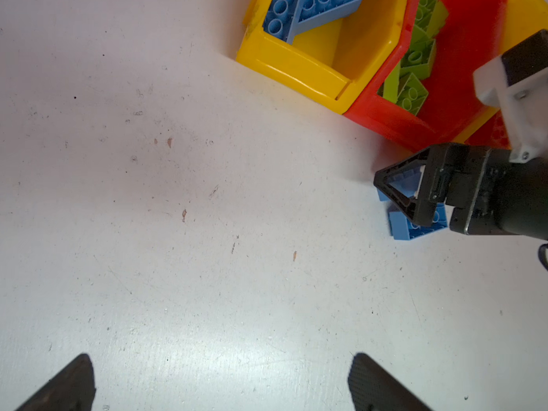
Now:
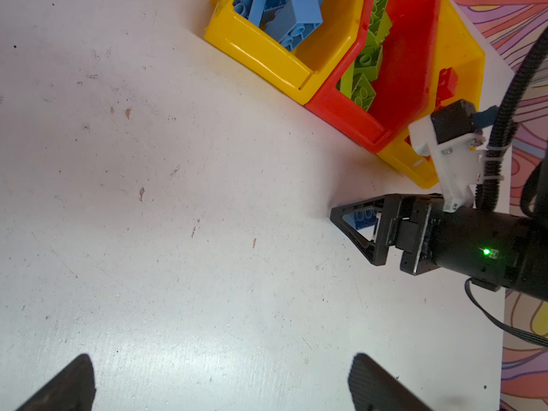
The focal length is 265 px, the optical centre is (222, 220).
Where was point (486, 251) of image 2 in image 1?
moved
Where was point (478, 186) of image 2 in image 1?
moved
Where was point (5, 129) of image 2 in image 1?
[70, 170]
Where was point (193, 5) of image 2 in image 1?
[226, 30]
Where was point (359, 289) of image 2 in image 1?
[415, 300]
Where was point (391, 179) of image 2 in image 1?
hidden
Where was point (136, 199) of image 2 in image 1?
[179, 220]
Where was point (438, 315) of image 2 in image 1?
[520, 329]
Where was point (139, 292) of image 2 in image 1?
[185, 306]
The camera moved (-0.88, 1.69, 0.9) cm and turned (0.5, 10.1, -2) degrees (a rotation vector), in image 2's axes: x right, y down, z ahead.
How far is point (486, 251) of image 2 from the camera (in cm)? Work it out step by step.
Same point in image 1: it moved, so can't triangulate
Depth by eye ≈ 21.4 cm
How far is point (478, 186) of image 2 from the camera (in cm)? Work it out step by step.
Same point in image 1: it moved, so can't triangulate
Depth by eye ≈ 22.7 cm
